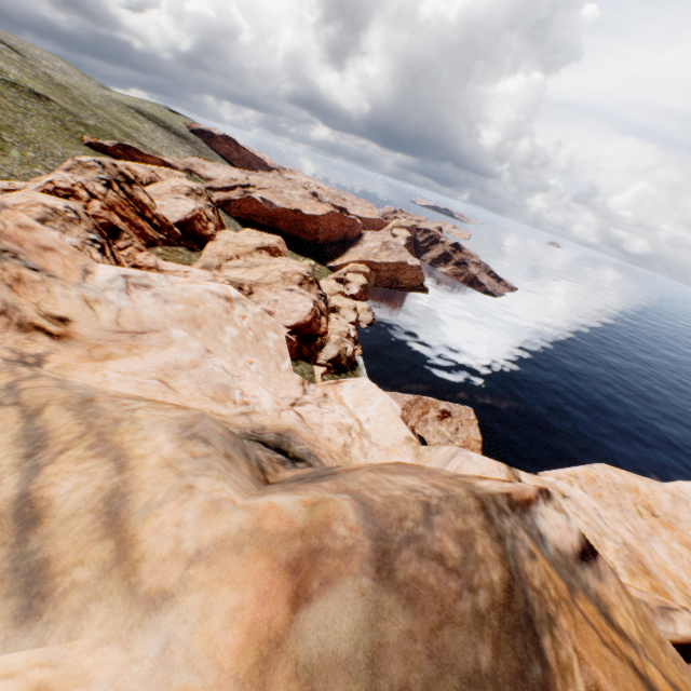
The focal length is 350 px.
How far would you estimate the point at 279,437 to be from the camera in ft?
29.7

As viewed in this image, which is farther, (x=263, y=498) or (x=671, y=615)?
(x=671, y=615)

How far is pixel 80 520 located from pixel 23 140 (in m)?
67.5

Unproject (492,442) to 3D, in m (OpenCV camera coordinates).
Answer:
(19.33, 12.67, 45.31)

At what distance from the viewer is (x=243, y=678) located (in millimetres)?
2650

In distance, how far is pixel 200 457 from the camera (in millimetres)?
4754

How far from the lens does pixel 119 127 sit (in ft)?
240

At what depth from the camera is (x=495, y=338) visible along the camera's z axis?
76688mm

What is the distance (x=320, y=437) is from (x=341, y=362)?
35.2 metres

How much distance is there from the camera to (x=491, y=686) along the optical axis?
2906mm

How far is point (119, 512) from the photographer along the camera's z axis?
145 inches

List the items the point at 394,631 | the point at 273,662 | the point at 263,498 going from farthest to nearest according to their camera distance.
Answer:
the point at 263,498, the point at 394,631, the point at 273,662

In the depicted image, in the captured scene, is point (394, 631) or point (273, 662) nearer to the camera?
point (273, 662)

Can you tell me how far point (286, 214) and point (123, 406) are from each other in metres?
77.8

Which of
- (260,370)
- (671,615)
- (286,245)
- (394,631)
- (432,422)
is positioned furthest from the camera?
(286,245)

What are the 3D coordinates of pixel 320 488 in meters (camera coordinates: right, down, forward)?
(-0.34, 1.90, 4.59)

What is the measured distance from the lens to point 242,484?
477 cm

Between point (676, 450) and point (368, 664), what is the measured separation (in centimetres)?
7910

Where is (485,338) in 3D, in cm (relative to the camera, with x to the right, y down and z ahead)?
(3035, -152, 7500)

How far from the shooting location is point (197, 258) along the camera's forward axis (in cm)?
4962

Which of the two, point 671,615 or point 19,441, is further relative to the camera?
point 671,615

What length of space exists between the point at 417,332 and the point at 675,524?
184 ft

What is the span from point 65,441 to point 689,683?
8.41m
